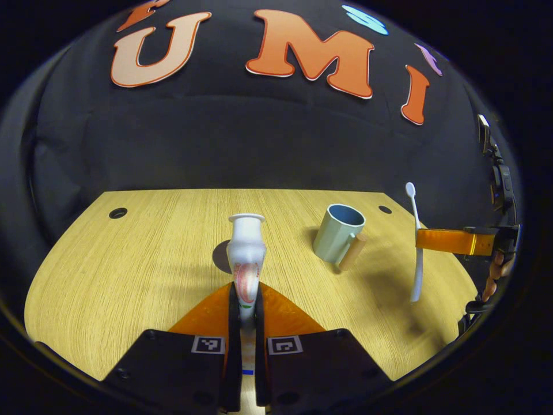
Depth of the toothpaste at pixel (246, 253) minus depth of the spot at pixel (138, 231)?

I'd say -8 in.

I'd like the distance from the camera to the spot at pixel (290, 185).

Roughly 23 in.

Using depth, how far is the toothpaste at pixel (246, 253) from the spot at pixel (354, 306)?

They're about 10 in apart.

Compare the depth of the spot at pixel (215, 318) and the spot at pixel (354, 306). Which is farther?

The farther one is the spot at pixel (354, 306).

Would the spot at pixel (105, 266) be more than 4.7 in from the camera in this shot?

yes

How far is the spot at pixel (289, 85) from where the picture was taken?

About 15 in from the camera.

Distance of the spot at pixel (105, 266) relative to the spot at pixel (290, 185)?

22 in

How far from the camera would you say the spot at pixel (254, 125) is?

It's about 18 in away.

